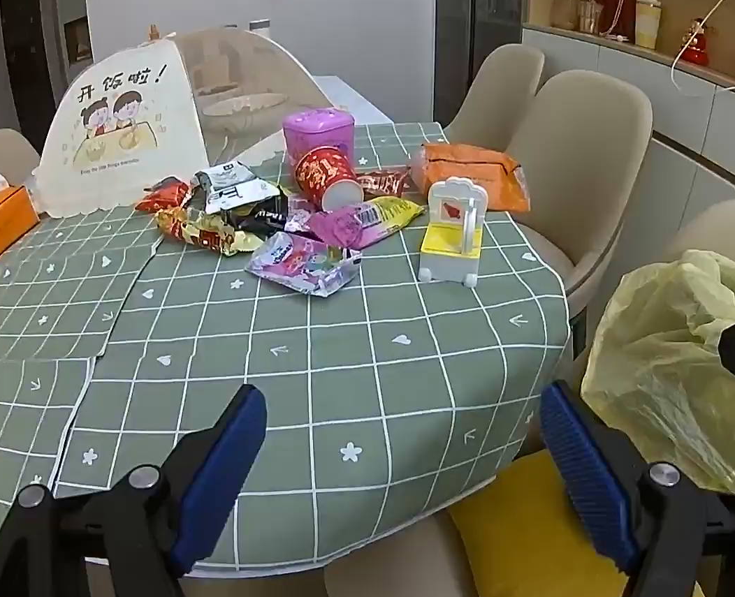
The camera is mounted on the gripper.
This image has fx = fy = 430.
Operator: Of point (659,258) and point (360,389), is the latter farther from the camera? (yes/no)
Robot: no
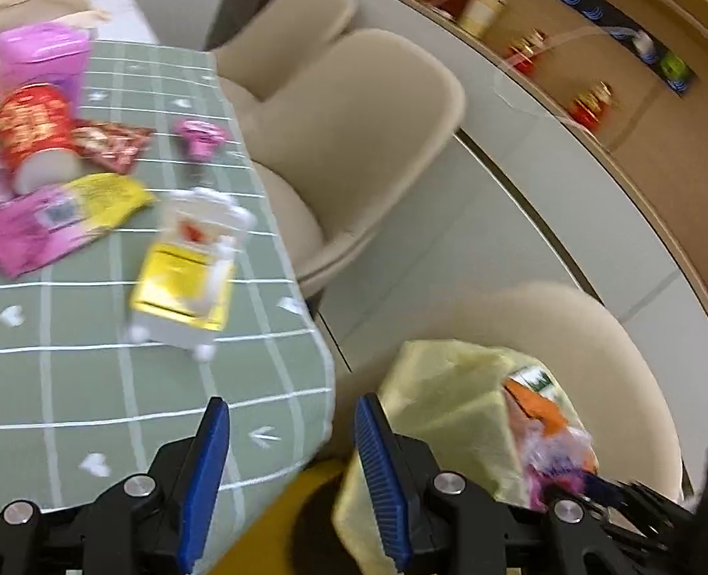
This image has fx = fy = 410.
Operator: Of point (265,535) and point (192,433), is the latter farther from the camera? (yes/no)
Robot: no
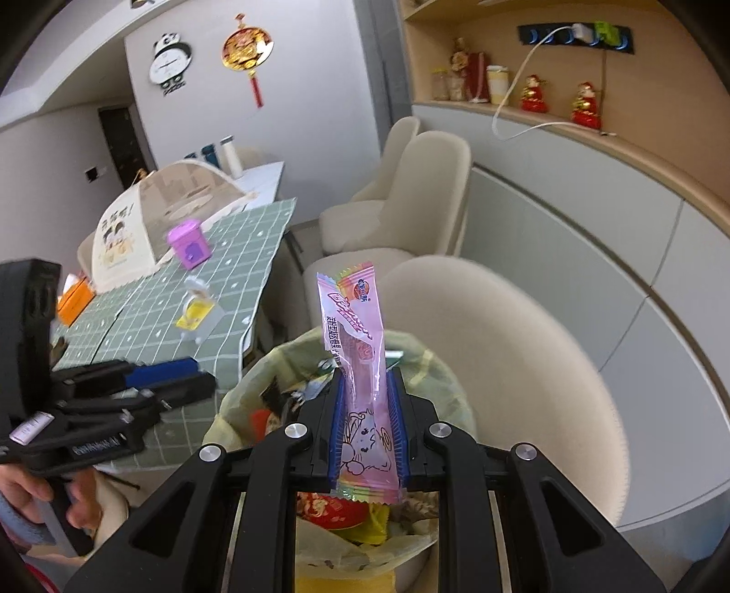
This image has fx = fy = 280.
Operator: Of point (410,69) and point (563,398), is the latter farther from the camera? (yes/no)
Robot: no
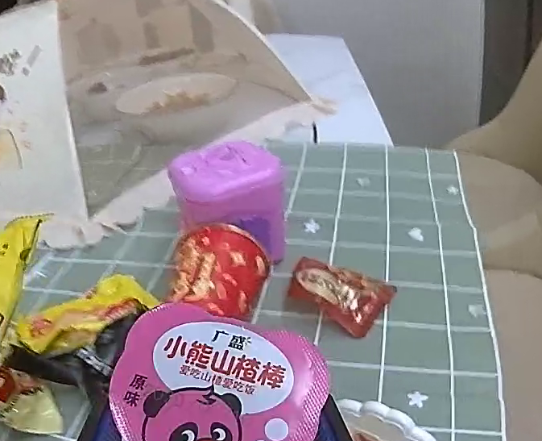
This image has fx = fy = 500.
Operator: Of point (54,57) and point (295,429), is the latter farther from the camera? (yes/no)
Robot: no
